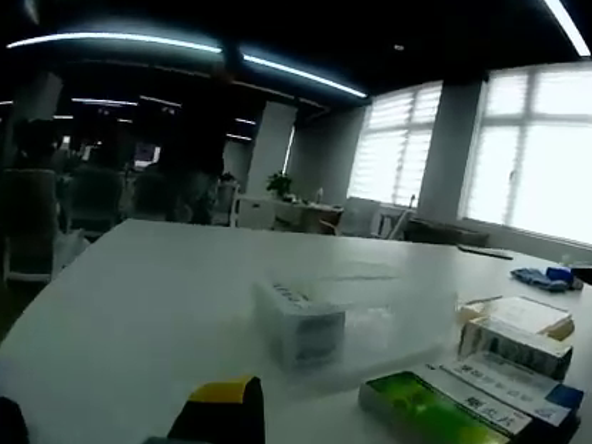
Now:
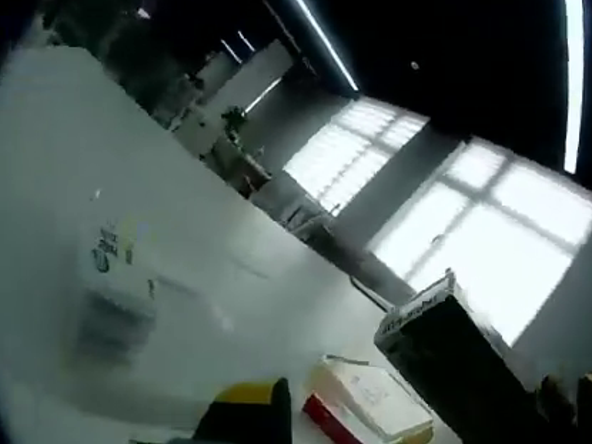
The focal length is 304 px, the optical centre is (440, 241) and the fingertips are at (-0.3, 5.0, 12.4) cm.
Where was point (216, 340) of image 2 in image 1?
[383, 324]
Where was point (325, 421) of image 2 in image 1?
[484, 339]
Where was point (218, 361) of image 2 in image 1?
[395, 334]
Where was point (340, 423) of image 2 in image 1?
[498, 333]
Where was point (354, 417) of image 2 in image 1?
[506, 330]
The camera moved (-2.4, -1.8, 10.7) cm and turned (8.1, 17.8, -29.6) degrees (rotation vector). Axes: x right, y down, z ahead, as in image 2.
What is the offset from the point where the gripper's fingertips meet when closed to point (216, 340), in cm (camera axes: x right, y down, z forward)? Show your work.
Same point in image 1: (383, 324)
Lens distortion: too large to triangulate
Depth ≈ 23.3 cm
Right of the camera ≈ -22.7 cm
Down from the camera ≈ 10.0 cm
Offset = (right, down, depth) - fingertips = (-22.7, 10.0, 23.3) - (-0.3, 5.0, 12.4) = (-22.4, 5.0, 10.9) cm
Between the fingers? no
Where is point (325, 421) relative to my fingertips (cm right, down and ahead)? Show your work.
Same point in image 1: (484, 339)
Lens distortion: too large to triangulate
Depth ≈ 25.7 cm
Right of the camera ≈ -11.8 cm
Down from the camera ≈ 18.6 cm
Offset = (right, down, depth) - fingertips = (-11.8, 18.6, 25.7) - (-0.3, 5.0, 12.4) = (-11.5, 13.6, 13.3) cm
Between the fingers? no
